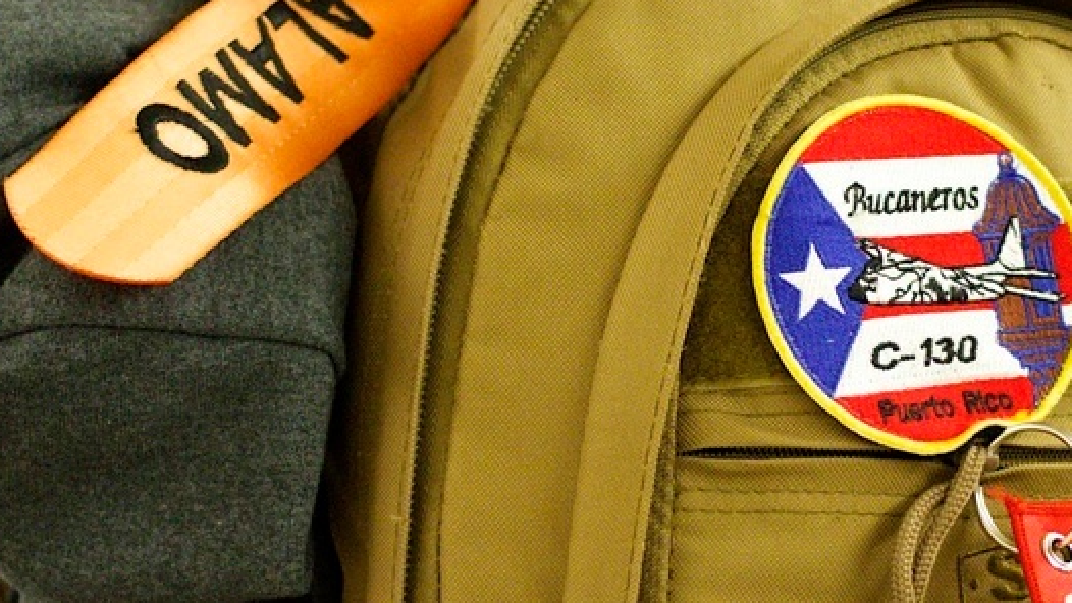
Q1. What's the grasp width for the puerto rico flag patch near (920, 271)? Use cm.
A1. Roughly 9.2 cm

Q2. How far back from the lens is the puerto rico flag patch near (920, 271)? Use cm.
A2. Roughly 69.2 cm

